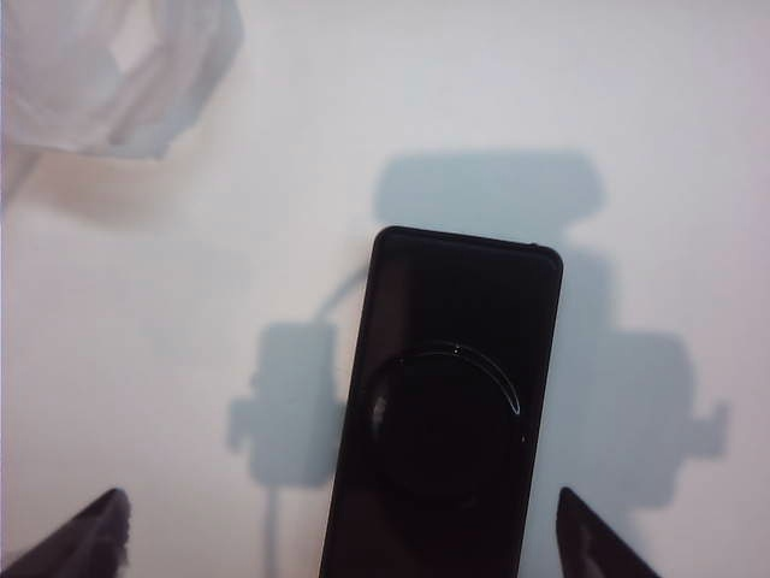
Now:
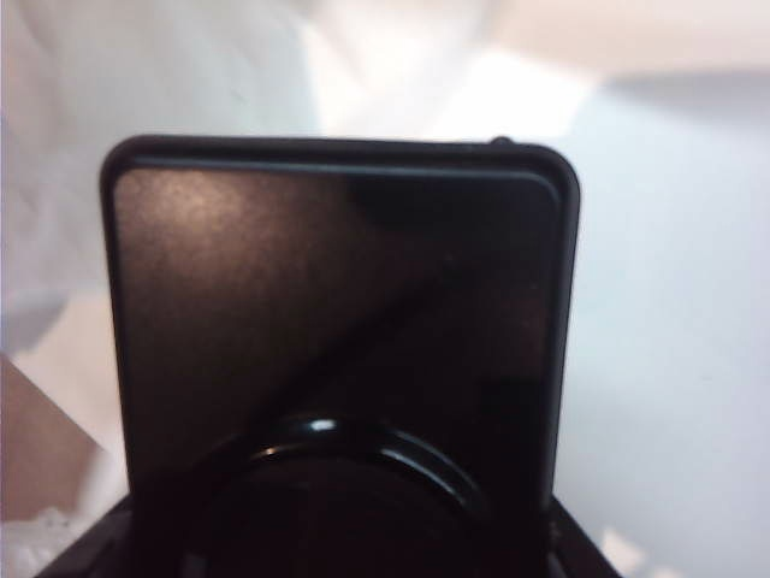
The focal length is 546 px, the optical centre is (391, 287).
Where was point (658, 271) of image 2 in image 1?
[246, 334]
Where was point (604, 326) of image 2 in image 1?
[217, 384]
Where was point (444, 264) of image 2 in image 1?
moved
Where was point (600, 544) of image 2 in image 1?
[244, 564]
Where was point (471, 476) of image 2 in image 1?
moved
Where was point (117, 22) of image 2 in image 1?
out of view
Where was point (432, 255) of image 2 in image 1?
moved
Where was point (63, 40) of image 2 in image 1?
out of view
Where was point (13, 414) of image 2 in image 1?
out of view
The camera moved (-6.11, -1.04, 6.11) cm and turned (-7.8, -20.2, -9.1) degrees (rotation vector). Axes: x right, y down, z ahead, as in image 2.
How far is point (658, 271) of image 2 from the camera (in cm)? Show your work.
In image 1: (246, 334)
Lens distortion: small
With the camera's turn undone = (246, 334) rotated by (7.8, 20.2, 9.1) degrees = (442, 251)
Parallax in x = 442 - 658 = -216 px
Pixels from centre = 442 - 391 = 51 px
Depth = (focal length * move right - pixels from centre * move ahead) / parallax = (546 * (-6.11) - 51 * 6.11) / (-216) = (-3336.06 - 311.61) / (-216) = -3647.67 / (-216) = 16.9 cm
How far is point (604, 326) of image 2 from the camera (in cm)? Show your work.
In image 1: (217, 384)
Lens distortion: small
With the camera's turn undone = (217, 384) rotated by (7.8, 20.2, 9.1) degrees = (409, 293)
Parallax in x = 409 - 604 = -195 px
Pixels from centre = 409 - 391 = 18 px
Depth = (focal length * move right - pixels from centre * move ahead) / parallax = (546 * (-6.11) - 18 * 6.11) / (-195) = (-3336.06 - 109.98) / (-195) = -3446.04 / (-195) = 17.7 cm
